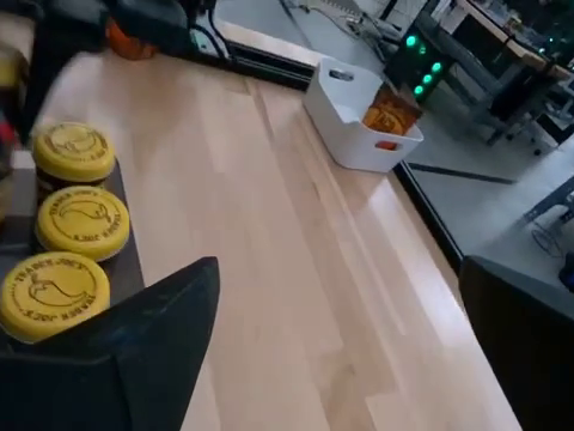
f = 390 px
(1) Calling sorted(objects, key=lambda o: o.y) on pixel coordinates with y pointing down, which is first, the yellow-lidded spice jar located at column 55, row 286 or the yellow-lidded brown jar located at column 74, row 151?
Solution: the yellow-lidded brown jar
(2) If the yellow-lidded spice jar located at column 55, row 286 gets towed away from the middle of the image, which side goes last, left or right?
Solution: right
